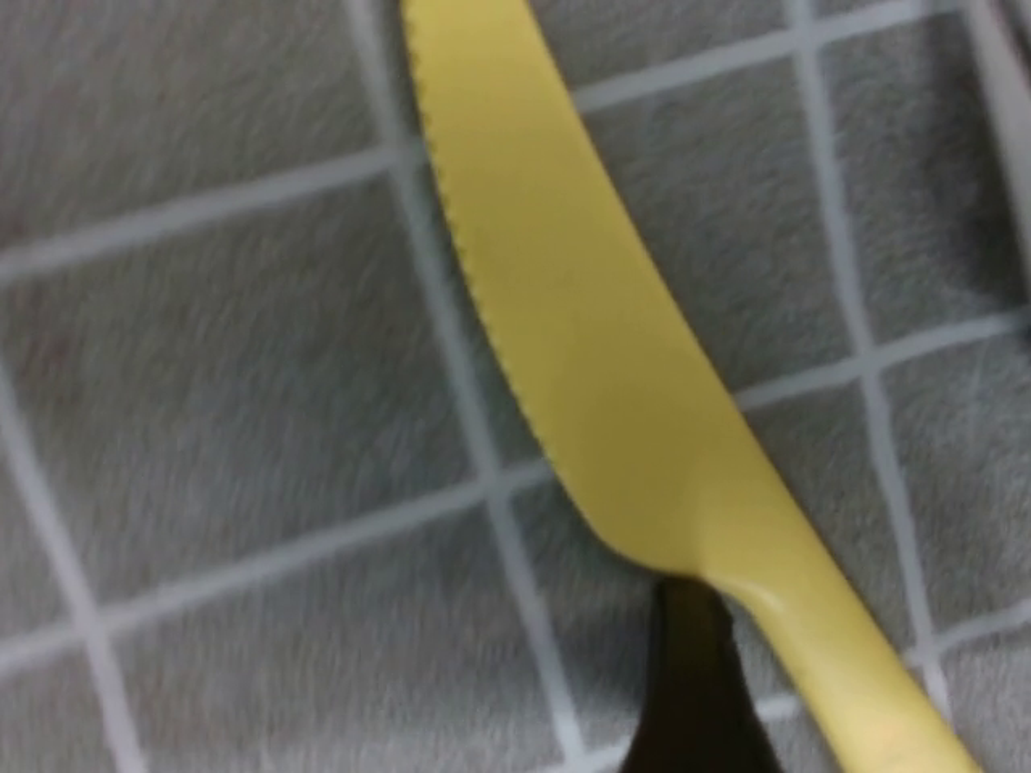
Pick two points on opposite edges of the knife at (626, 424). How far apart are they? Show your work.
Actual size ≈ 2.2 cm
Opposite edges: (554, 468), (716, 372)
Size in pixels = √((716 - 554)² + (468 - 372)²) = 188 px
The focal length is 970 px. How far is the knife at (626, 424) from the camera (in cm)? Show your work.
Depth = focal length · actual size / size in pixels = 970 · 2.2 / 188 = 11.4 cm
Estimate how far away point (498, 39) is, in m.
0.104
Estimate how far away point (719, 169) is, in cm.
11.1
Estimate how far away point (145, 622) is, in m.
0.108
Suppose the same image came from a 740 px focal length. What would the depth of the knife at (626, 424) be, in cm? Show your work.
Depth = focal length · actual size / size in pixels = 740 · 2.2 / 188 = 8.7 cm
